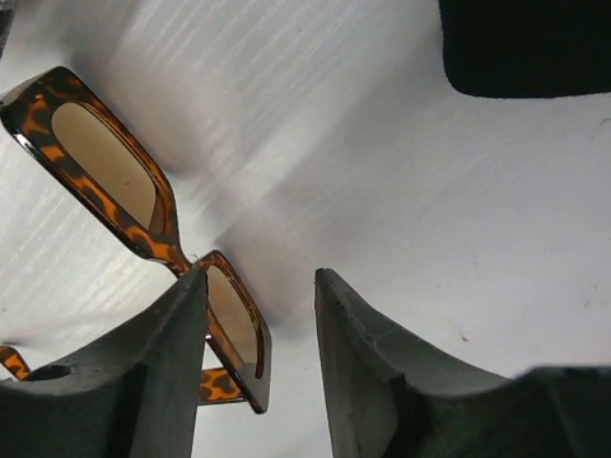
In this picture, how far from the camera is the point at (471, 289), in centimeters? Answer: Roughly 20.8 cm from the viewpoint.
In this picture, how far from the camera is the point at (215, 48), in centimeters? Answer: Roughly 15.1 cm from the viewpoint.
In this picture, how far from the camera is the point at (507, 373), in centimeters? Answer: Roughly 23.9 cm from the viewpoint.
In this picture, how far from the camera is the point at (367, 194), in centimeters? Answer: Roughly 18.1 cm from the viewpoint.
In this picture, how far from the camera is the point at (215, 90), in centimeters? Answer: Roughly 15.9 cm from the viewpoint.
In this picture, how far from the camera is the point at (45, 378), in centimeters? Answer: Roughly 6.7 cm from the viewpoint.
